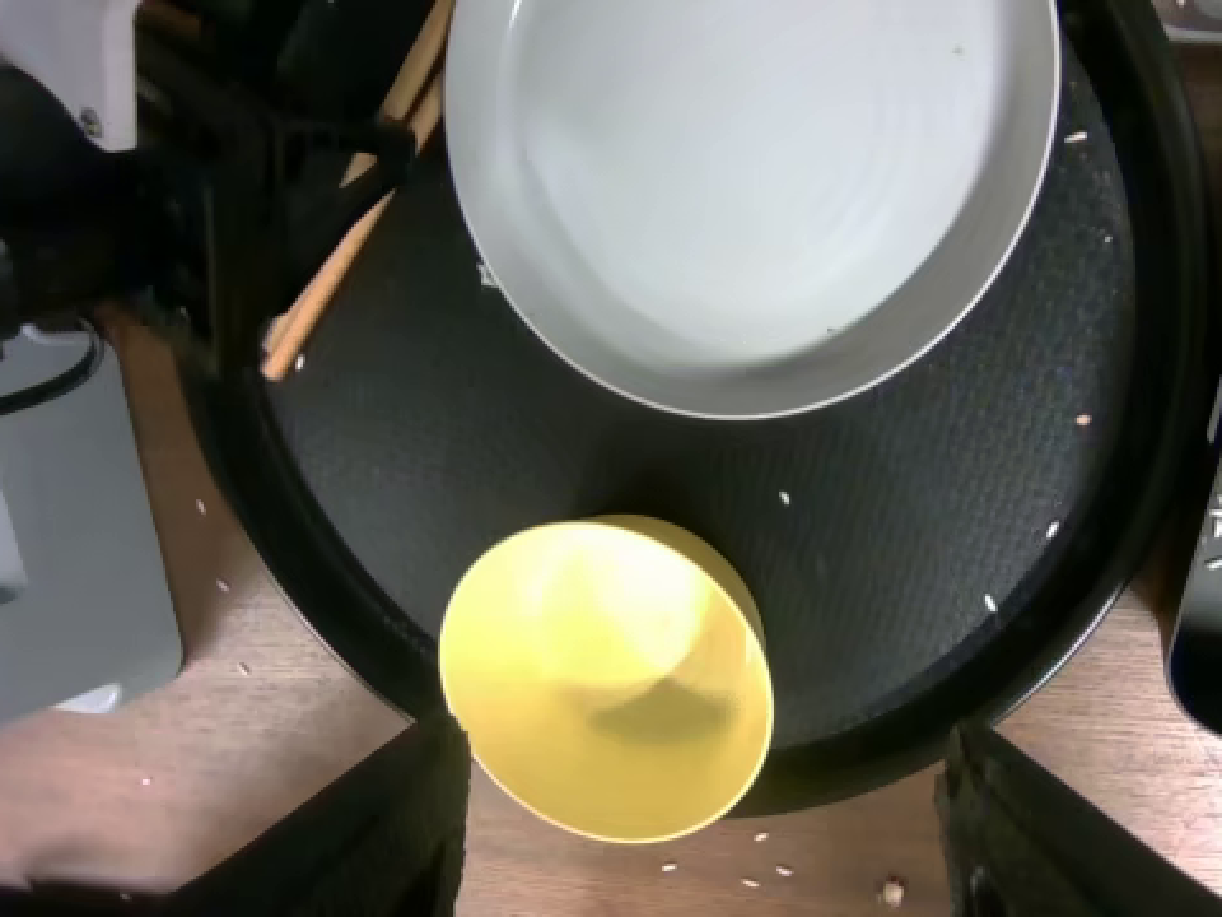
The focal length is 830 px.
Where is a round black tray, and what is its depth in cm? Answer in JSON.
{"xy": [436, 441], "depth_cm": 32.6}
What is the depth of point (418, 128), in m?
0.29
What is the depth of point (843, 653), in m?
0.30
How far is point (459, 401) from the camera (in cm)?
31.8
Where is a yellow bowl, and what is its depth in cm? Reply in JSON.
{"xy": [607, 678], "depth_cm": 32.4}
